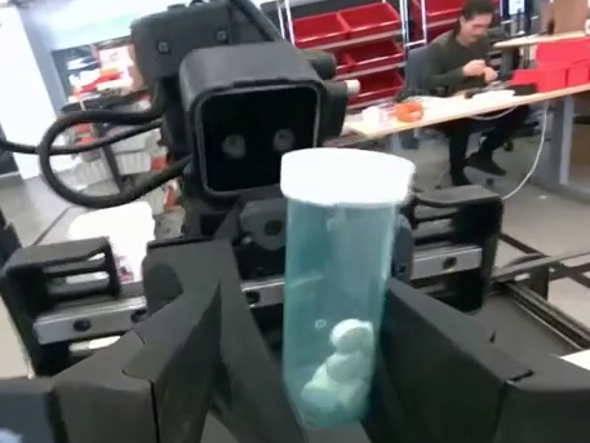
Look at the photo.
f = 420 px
[request] How far is it from the point at (311, 252) over to the point at (443, 103)? Measure in millimetres. A rough figure will do.
[reply] About 2793 millimetres apart.
[request] What is the true 3D distance from the point at (239, 137) to the point at (324, 363)? Measure in millimetres. A rough figure will do.
[reply] They're about 90 millimetres apart.
[request] Which of the point at (311, 252) and the point at (287, 80) is at the front, depth-wise?
[reply] That's the point at (311, 252).
